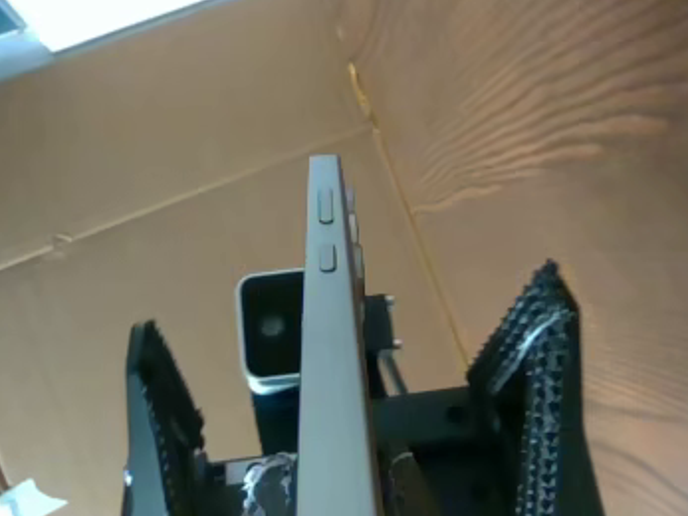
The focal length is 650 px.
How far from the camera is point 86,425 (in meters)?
0.759

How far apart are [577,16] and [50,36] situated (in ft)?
2.063

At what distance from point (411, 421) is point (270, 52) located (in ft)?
2.211

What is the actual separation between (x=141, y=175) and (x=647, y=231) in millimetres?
582

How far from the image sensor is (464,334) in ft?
2.592

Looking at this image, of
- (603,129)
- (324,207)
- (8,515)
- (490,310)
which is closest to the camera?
(324,207)

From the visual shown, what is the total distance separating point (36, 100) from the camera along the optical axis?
0.757 meters

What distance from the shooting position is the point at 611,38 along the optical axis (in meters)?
0.343

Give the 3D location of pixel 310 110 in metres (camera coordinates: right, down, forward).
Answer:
(-0.043, -0.183, 0.801)

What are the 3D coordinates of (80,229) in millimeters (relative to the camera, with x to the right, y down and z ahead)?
(-317, -34, 760)

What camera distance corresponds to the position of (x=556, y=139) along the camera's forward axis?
430 millimetres

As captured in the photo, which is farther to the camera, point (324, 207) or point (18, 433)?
point (18, 433)

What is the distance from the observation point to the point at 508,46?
444 mm

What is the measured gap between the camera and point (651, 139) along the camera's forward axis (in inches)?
13.49

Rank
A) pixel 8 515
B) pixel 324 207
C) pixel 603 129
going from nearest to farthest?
pixel 324 207
pixel 603 129
pixel 8 515

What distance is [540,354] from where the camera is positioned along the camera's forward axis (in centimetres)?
14.4

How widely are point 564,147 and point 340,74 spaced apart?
0.438 meters

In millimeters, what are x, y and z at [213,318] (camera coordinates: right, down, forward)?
(-160, 74, 780)

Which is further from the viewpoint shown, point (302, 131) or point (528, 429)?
point (302, 131)

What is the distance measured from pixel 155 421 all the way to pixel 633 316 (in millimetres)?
357

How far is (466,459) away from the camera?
0.198 meters

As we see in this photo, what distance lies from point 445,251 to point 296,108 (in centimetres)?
25.5
